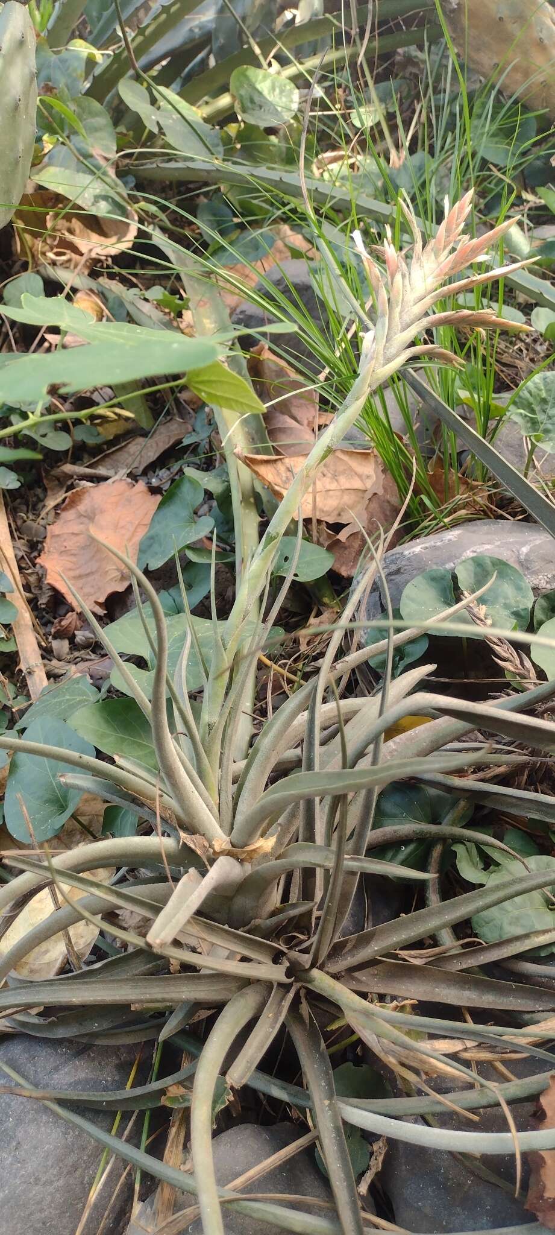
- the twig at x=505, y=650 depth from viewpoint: 43.3 centimeters
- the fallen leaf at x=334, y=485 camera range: 60.4 centimeters
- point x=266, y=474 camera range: 57.8 centimeters
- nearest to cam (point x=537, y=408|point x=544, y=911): point x=544, y=911
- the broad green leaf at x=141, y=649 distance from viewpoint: 48.5 centimeters
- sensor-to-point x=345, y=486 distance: 60.5 centimeters
